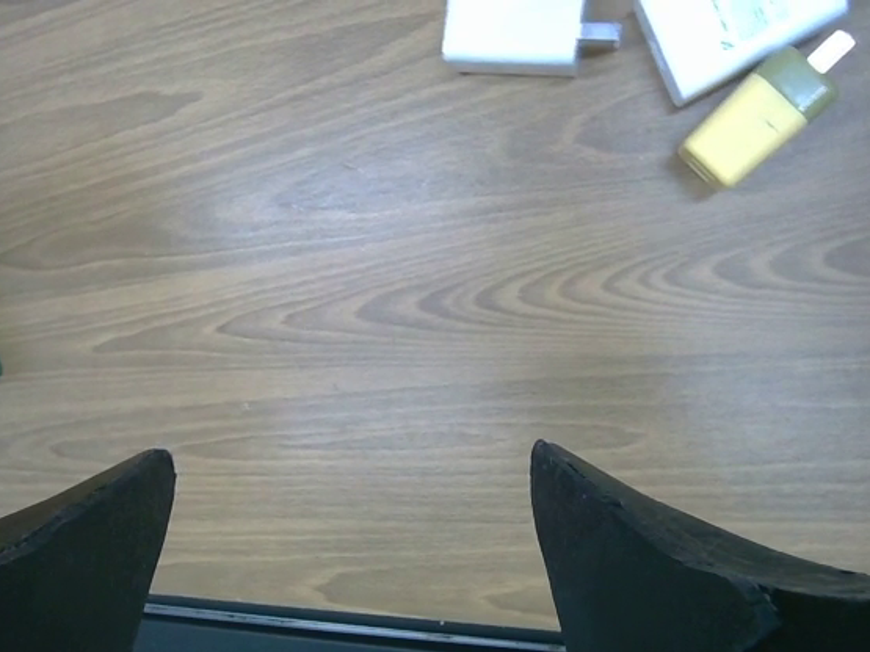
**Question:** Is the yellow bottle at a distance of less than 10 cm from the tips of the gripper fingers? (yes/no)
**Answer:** no

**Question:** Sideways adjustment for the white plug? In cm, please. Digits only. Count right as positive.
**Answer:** +6

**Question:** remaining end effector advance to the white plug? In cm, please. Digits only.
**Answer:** 19

